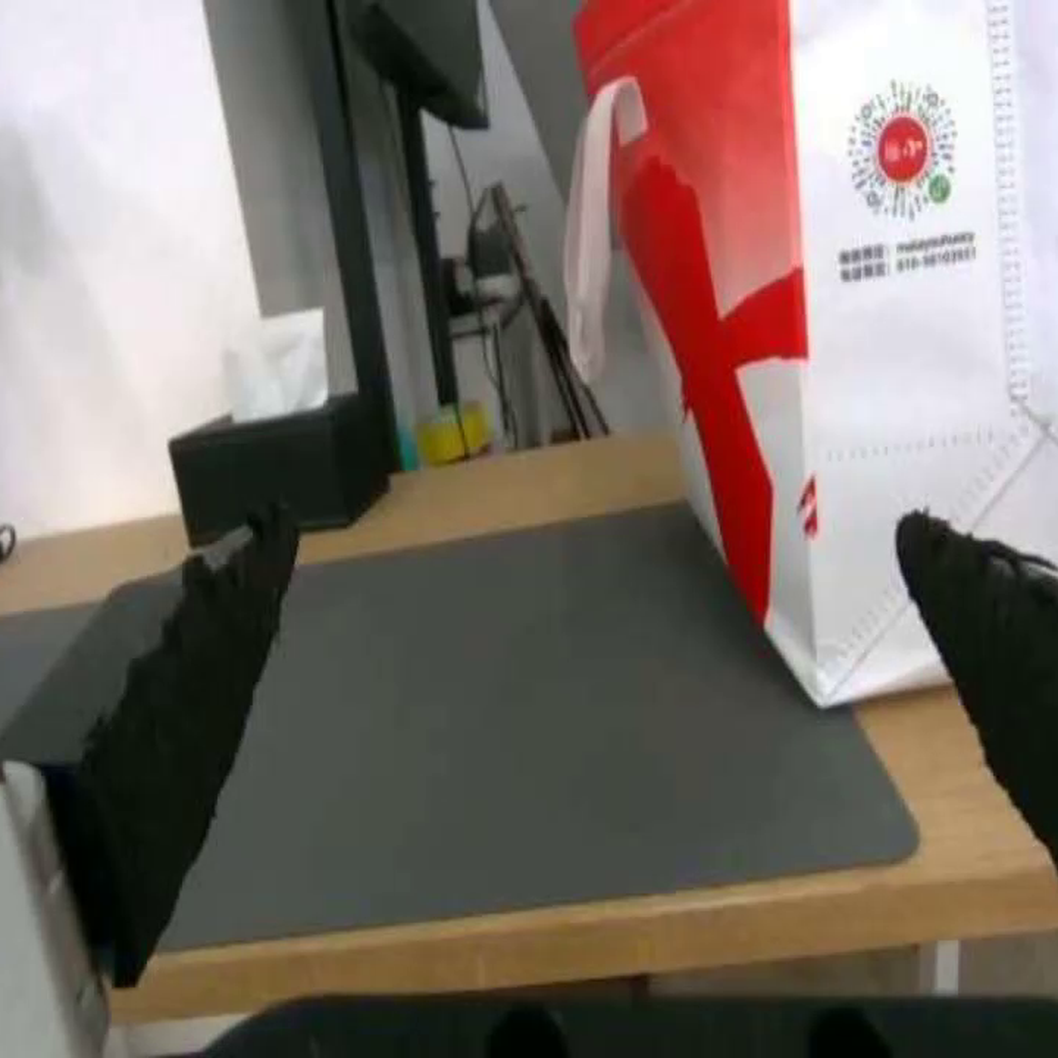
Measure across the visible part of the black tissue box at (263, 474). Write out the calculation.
Real size ≈ 22.8 cm
Edge pixels: (178, 491), (384, 452)
Apparent size = sqrt((384 - 178)^2 + (491 - 452)^2) = 210 px
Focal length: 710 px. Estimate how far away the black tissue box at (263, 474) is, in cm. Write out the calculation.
Depth = focal length * real size / apparent size = 710 * 22.8 / 210 = 77.1 cm
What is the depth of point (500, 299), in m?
2.56
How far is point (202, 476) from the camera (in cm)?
78.0
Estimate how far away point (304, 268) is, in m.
1.04
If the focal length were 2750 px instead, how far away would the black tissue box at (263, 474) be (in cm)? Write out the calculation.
Depth = focal length * real size / apparent size = 2750 * 22.8 / 210 = 298.6 cm
